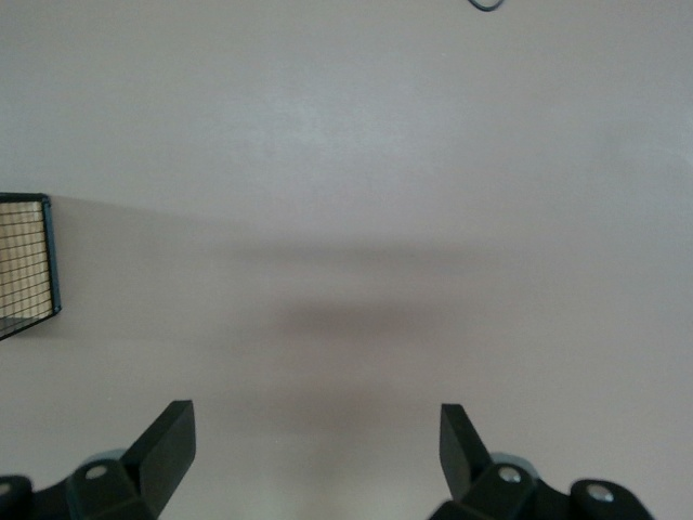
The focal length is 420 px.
Camera-wise, the point at <239, 51> or the point at <252, 373>, which is closer?
=> the point at <239, 51>
What's the depth to the point at <50, 258>?
=> 53.8 cm
quick q: the point at <210, 228> under 100 cm from the cam?
=> yes
For the log: distance between the point at <210, 228> and the point at <386, 69>?
=> 29.6 cm
